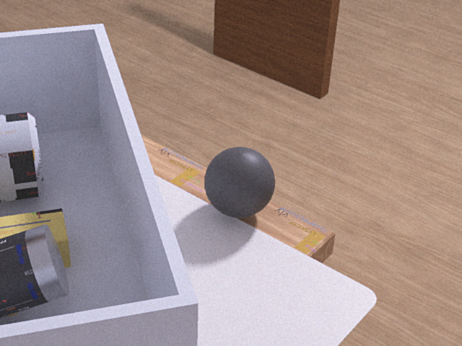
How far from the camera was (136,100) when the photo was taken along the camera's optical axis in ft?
7.662

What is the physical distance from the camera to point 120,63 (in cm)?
250.0

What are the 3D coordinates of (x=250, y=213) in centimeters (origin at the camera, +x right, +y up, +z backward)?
(1.8, -3.8, -75.8)

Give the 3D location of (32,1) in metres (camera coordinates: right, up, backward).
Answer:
(-0.682, 0.590, -2.822)

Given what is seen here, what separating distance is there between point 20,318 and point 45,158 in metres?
0.222

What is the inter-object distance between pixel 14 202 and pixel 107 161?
0.108 m

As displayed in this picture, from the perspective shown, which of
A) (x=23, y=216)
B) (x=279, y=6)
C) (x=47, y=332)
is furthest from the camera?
(x=279, y=6)

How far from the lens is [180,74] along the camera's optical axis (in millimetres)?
2462

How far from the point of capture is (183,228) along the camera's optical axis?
30.18 inches

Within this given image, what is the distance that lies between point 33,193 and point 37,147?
1.80 inches

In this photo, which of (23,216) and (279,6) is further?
(279,6)

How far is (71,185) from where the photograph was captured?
80.7cm

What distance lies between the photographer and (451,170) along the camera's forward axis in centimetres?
212.3

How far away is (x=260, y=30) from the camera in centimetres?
239.6

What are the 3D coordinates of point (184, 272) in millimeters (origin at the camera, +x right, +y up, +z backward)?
(-31, -66, -548)

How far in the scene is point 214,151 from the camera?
7.052 ft

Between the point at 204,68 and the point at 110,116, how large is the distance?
1733mm

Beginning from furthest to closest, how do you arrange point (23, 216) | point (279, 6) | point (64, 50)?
1. point (279, 6)
2. point (64, 50)
3. point (23, 216)

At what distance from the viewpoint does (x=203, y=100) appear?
2.349 meters

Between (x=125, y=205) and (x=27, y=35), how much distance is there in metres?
0.198

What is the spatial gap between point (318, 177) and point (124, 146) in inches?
55.24

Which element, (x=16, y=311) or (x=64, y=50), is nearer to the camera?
(x=16, y=311)

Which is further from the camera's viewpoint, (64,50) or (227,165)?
(64,50)
